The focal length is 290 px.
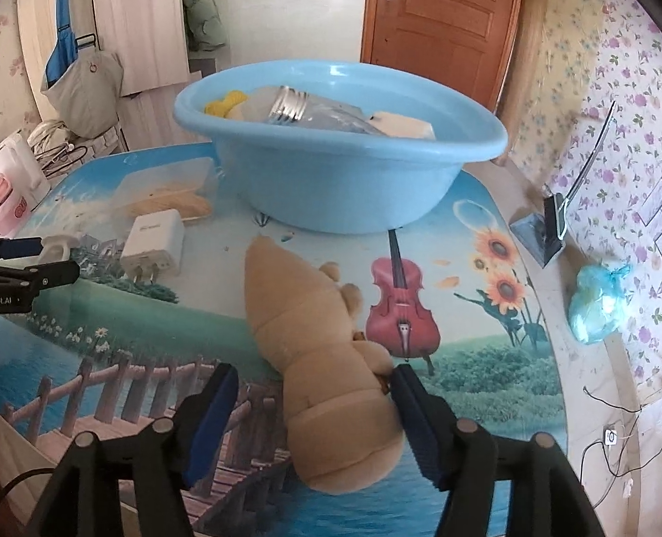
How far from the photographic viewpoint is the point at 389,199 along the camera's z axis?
0.538 feet

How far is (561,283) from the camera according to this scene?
936 mm

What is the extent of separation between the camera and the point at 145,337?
0.14 m

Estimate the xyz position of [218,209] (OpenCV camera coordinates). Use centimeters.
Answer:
(-9.0, -4.9, 21.8)

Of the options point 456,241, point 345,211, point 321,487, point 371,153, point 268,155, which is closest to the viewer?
point 321,487

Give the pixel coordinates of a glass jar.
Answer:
[309,111]

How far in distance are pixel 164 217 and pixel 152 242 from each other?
0.93 inches

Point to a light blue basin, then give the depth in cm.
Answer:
[342, 163], 13.2 cm

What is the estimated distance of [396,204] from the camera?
0.559 feet

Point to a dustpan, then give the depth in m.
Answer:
(544, 229), 1.039 m

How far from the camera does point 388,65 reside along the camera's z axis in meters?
1.25

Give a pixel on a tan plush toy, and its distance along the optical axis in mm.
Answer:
[318, 351], 111 mm

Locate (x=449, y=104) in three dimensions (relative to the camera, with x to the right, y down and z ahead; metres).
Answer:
(0.114, -0.157, 0.227)

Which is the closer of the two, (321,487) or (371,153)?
(321,487)

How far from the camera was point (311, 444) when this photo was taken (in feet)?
0.29

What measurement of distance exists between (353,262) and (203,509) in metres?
0.17

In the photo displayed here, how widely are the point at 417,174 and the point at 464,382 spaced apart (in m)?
0.12

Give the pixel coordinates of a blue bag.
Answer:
(601, 304)

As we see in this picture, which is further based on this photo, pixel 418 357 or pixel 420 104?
pixel 420 104

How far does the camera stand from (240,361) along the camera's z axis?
13.9 cm

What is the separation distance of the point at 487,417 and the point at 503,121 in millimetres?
1801

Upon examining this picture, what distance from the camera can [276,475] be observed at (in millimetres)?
103
